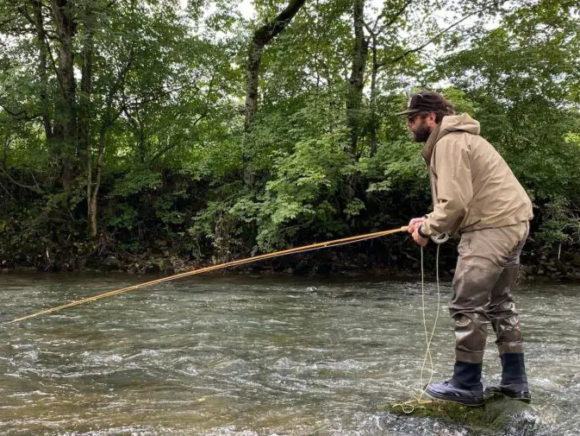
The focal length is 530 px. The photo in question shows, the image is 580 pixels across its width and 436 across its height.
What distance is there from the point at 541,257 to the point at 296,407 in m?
11.3

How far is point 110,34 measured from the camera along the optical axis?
12499 millimetres

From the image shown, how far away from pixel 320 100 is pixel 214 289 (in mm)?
5220

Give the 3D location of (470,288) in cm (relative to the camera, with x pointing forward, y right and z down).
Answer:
(364, 121, 47)

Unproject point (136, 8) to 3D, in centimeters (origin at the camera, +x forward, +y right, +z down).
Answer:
(1404, -412, -561)

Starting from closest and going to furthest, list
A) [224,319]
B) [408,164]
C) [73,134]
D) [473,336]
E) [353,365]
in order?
[473,336] < [353,365] < [224,319] < [408,164] < [73,134]

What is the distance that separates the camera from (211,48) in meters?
14.6

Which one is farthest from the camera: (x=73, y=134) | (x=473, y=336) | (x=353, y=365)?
(x=73, y=134)

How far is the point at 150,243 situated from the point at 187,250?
119 centimetres

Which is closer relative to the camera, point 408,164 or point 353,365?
point 353,365

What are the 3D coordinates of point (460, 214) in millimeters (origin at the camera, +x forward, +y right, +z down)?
(3606, 1128, -22)

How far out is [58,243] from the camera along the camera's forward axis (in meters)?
13.9

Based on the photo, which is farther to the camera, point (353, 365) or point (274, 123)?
point (274, 123)

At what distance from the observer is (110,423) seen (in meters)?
3.49

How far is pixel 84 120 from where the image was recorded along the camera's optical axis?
13.8 meters

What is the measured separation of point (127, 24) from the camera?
13.2 metres

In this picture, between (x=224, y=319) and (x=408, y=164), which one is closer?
(x=224, y=319)

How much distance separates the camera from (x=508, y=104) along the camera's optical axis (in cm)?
1258

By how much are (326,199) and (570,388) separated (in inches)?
357

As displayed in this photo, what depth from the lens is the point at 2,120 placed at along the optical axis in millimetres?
12603

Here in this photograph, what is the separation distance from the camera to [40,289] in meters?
10.1

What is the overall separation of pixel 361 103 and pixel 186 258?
6108 mm

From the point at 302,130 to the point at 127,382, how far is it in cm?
905
